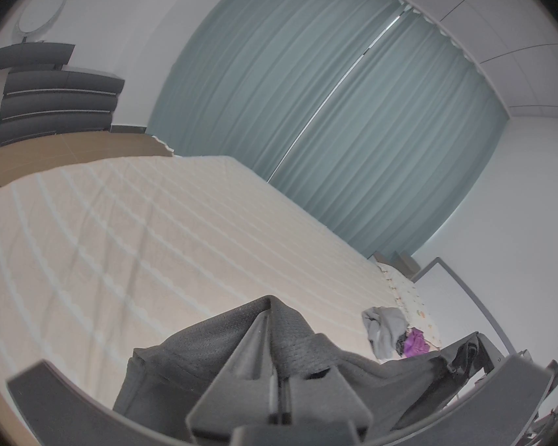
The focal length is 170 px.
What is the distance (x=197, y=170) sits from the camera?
2.367 ft

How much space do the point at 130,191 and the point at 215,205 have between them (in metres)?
0.28

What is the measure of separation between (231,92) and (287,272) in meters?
1.63

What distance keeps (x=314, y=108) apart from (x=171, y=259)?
58.70 inches

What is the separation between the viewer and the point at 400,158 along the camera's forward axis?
1.25 meters

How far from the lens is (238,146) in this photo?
1471mm

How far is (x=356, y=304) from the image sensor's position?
2.031ft

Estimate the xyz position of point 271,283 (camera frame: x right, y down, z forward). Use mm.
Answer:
(-19, 165, 447)

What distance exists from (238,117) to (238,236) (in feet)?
4.39

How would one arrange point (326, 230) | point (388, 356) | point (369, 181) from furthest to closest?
point (369, 181)
point (326, 230)
point (388, 356)

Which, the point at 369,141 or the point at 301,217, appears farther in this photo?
the point at 369,141

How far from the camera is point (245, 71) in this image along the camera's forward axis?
3.958 feet

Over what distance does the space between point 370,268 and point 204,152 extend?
1.80 metres

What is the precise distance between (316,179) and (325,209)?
29.1 cm

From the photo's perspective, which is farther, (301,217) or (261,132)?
(261,132)

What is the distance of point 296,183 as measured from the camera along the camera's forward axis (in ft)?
4.94

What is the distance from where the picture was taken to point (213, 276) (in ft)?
1.16

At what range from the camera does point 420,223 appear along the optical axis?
1419 mm

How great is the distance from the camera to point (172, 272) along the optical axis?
0.29 meters

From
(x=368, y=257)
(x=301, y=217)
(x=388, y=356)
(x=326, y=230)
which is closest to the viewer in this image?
(x=388, y=356)

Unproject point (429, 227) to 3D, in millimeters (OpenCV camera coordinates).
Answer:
(1569, 39, 1409)

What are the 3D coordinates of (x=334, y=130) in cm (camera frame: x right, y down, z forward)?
(46.8, -78.5, 128.5)

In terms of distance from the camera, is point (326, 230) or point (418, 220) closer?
point (326, 230)
